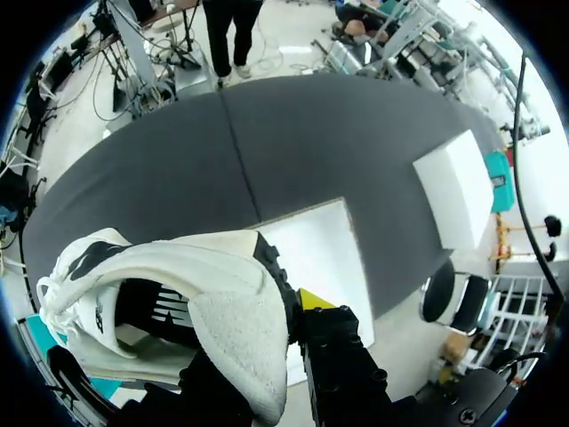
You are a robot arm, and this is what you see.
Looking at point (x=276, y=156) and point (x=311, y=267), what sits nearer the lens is point (x=311, y=267).
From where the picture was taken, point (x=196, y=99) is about 14.1 in away.
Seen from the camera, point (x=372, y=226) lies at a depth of 16.0 in.
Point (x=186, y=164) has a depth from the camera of 13.4 in.
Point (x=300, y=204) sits 14.8 in from the camera.
